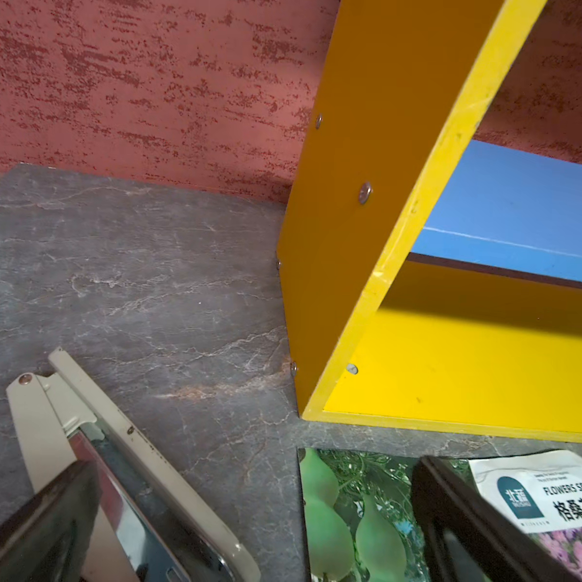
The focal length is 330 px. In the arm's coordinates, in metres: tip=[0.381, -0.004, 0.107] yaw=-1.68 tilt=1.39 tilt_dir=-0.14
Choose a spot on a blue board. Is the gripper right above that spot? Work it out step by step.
Blue board: at (526, 213)
Going straight down, the gripper lands at: (225, 549)
Offset right in the picture: about 0.138 m
Offset up in the picture: about 0.116 m
Picture right, in the arm's axes = (cos(yaw), sin(yaw)) = (cos(-1.68), sin(-1.68)) = (-0.109, -0.994)
Picture up, in the arm's axes = (-sin(yaw), cos(yaw)) = (0.994, -0.109)
Move = offset right * picture right + offset up * picture up = 0.138 * (-0.109, -0.994) + 0.116 * (0.994, -0.109) = (0.100, -0.150) m
Target = tip + move = (0.381, -0.004) + (0.100, -0.150) = (0.481, -0.154) m
Length of the move = sqrt(0.100^2 + (-0.150)^2) = 0.180 m
Lined up (within 0.02 m)? 0.180 >= 0.02, so no
